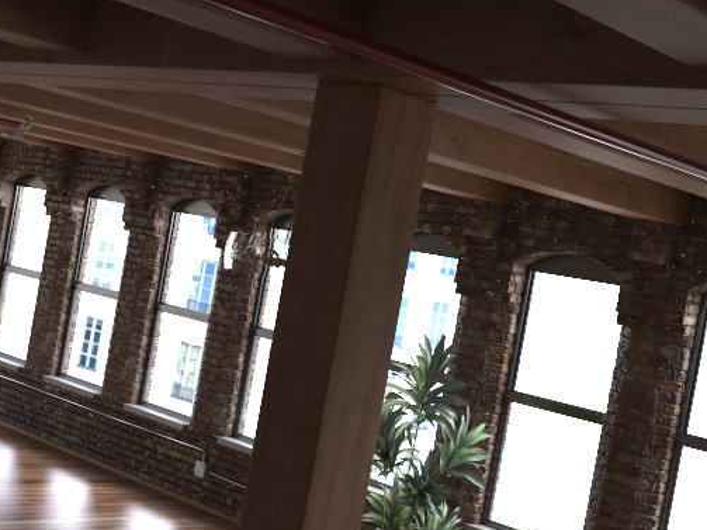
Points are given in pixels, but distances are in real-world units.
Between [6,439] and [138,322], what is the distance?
2035 millimetres

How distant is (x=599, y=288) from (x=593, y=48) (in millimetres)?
5971

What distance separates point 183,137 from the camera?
8.97 metres

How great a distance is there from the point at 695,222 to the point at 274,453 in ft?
16.7

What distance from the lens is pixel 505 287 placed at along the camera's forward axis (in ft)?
30.8

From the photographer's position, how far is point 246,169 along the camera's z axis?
1139cm

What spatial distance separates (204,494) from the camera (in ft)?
37.6

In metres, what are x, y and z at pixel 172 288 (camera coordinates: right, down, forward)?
(-1.81, 0.24, 12.44)

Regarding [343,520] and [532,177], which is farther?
[532,177]

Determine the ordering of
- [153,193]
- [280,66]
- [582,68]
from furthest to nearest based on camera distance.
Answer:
[153,193], [280,66], [582,68]

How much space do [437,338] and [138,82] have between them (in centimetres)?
531

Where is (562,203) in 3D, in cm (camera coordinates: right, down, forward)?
(153, -45, 913)

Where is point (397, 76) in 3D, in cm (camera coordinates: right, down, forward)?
(13, -57, 377)

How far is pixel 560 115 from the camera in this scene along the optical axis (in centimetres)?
366

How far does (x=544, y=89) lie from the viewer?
3.51 metres

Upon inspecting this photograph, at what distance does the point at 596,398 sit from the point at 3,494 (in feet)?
16.8

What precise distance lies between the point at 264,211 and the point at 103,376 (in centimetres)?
298

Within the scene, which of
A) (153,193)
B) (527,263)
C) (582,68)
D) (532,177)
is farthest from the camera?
(153,193)

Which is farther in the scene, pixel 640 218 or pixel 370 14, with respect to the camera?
pixel 640 218

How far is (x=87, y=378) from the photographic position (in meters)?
13.2

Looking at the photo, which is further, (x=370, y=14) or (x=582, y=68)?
(x=370, y=14)

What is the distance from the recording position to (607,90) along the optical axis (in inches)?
132

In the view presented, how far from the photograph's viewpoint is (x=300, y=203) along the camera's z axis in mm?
4163
